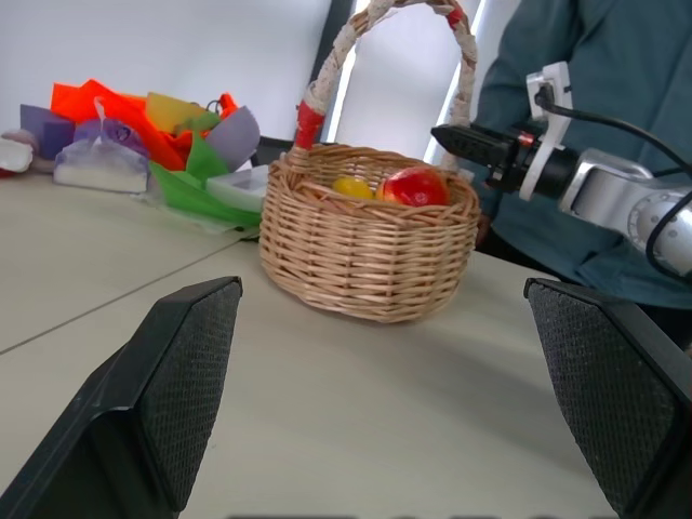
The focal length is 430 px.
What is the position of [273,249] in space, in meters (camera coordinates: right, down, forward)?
(-0.064, -0.013, 0.369)

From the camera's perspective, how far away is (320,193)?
1.102 ft

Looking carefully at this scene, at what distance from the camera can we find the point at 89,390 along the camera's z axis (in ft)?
0.198

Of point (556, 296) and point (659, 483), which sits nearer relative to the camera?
point (659, 483)

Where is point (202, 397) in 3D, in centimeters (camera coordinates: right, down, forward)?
(-2.7, 2.5, 7.9)

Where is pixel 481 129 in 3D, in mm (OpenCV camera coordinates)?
(130, -131, 412)

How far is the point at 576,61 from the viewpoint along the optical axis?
69.6 cm

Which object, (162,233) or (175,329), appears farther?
(162,233)

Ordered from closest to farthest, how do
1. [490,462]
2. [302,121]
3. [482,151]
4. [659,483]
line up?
[659,483], [490,462], [302,121], [482,151]

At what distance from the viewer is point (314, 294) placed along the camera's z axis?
0.352 metres

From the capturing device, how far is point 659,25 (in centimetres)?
62.3

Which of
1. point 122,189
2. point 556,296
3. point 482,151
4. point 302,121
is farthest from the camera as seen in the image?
point 122,189

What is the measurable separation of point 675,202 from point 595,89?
0.441 meters

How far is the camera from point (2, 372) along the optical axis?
0.213m

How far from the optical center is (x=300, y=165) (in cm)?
35.8

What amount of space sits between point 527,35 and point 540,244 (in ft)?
1.201

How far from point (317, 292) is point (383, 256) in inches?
2.46

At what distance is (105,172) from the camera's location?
0.485 meters

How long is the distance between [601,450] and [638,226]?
1.138 ft

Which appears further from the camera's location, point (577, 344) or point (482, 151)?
point (482, 151)

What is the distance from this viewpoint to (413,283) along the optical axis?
1.141ft

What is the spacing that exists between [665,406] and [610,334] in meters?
0.014

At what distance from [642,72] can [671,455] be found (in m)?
0.772
